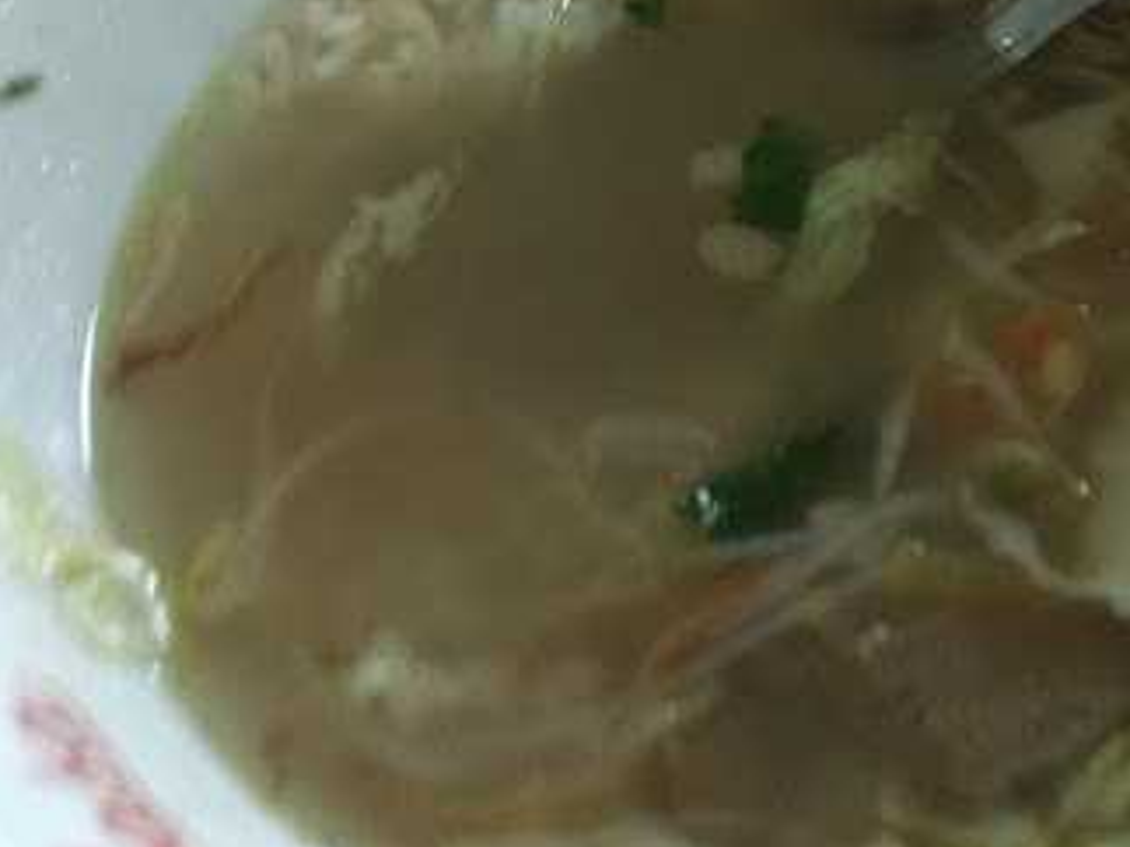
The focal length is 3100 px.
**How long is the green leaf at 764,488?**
0.7 inches.

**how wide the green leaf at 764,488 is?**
0.3 inches.

